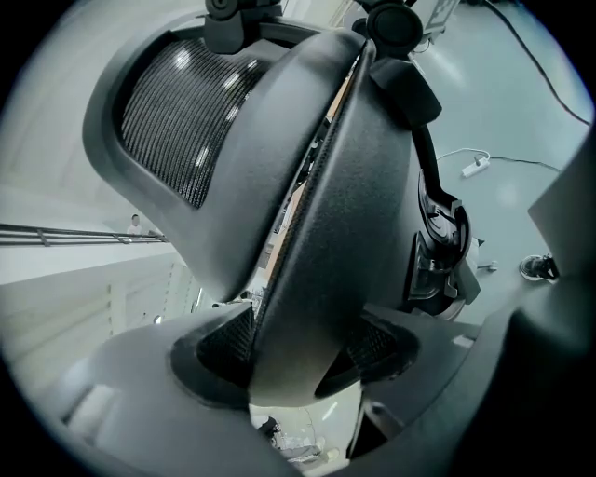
> How far is the point at column 170, row 278 from me, looking through this camera (metres)?
2.31 metres.
> Say the depth of the point at column 176, row 285. (Unit: metres)
It's roughly 2.45 metres from the lens.
> If you stretched a string from the point at column 176, row 285 straight to the point at column 170, row 278, how long would it be (metres)?
Approximately 0.25 metres.
